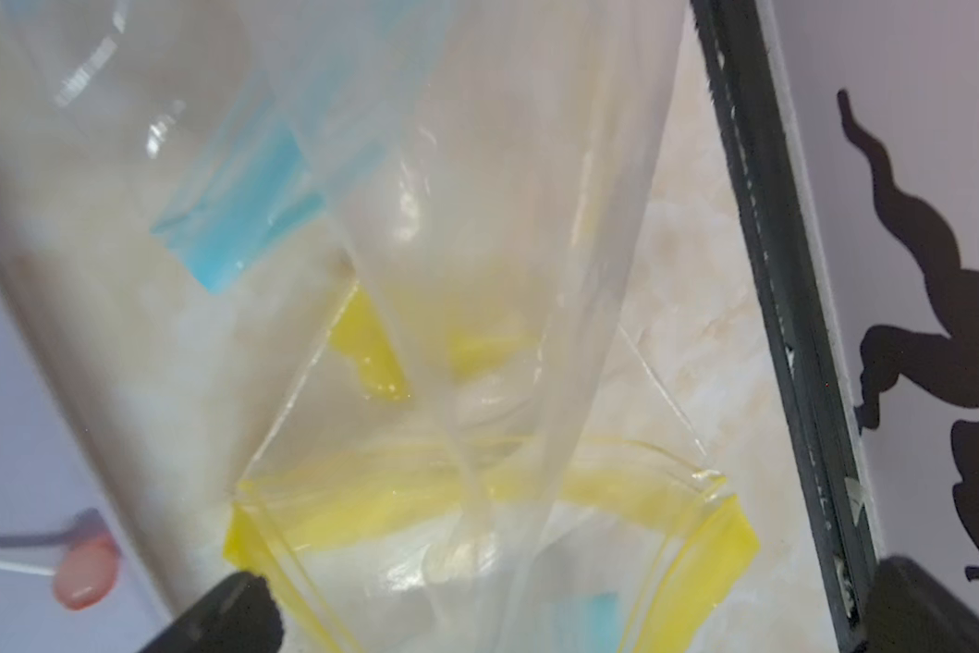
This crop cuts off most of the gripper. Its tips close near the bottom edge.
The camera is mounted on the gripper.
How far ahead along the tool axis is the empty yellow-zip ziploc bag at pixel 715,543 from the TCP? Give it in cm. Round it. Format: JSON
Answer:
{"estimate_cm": 13}
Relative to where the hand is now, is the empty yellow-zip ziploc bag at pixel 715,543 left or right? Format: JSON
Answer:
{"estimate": "right"}
